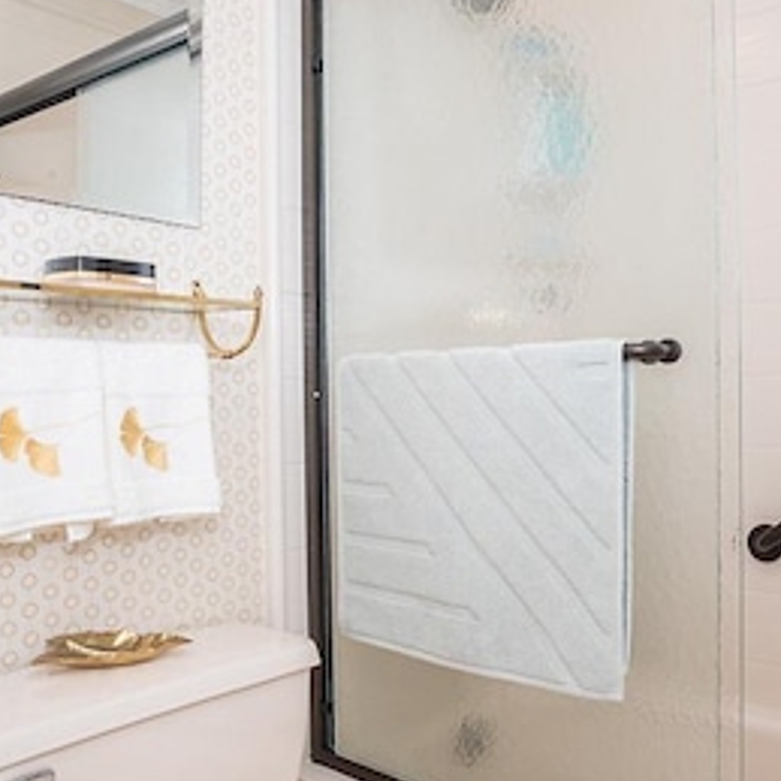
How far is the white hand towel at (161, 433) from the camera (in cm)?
117.9
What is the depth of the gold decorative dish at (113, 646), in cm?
110.5
